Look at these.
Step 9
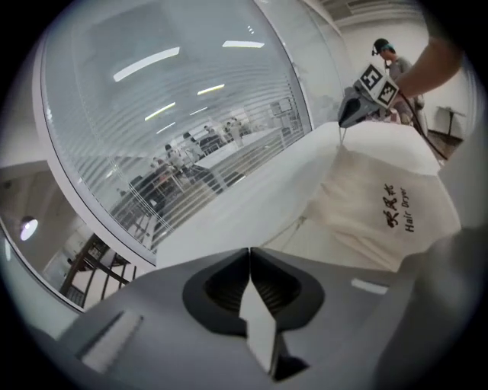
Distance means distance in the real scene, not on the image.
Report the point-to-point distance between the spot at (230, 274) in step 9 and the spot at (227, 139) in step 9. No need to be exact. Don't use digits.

Forty-three centimetres.

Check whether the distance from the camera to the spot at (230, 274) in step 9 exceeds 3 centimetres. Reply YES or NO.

YES.

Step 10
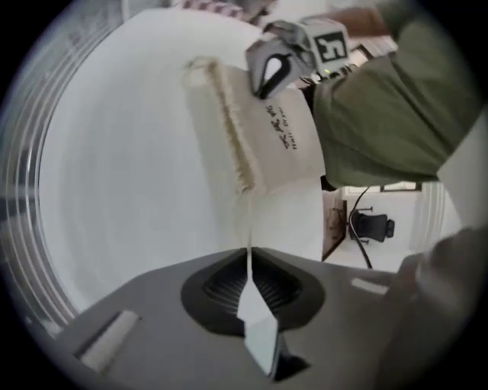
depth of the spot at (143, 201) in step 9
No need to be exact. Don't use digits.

Thirty-one centimetres.

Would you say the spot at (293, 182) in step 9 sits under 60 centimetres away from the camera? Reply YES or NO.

YES.

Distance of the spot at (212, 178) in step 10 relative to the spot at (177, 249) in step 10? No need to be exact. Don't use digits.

Eleven centimetres.

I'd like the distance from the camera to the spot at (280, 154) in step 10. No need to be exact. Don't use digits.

Twenty-one centimetres.

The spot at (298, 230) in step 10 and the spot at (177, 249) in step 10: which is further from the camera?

The spot at (298, 230) in step 10.

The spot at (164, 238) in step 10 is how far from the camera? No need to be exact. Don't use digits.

Twelve centimetres.

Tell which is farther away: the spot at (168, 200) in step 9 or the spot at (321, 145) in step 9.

The spot at (321, 145) in step 9.

